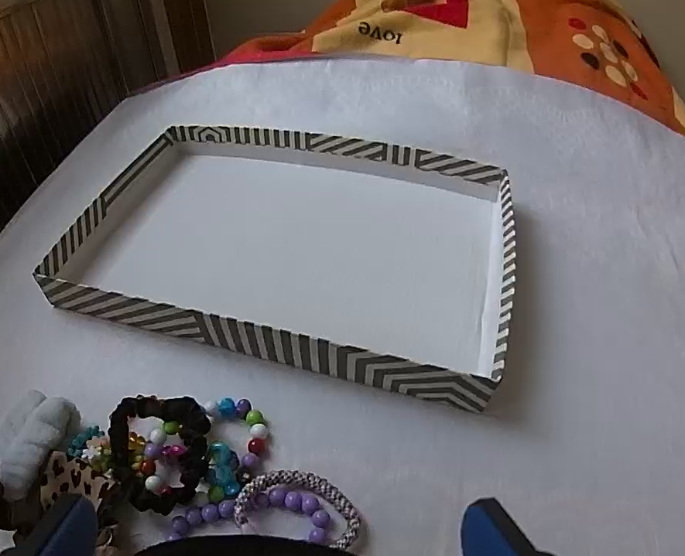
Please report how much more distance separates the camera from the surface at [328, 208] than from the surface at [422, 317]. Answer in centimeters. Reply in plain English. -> How much farther the surface at [328, 208] is than the surface at [422, 317] from the camera: 8.3 cm.
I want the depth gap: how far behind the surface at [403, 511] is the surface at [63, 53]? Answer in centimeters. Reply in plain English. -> The extra depth of the surface at [63, 53] over the surface at [403, 511] is 32.1 cm.
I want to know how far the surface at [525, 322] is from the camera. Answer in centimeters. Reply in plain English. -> The distance between the camera and the surface at [525, 322] comes out to 32.2 cm.
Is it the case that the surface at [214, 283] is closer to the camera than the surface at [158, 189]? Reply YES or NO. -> YES
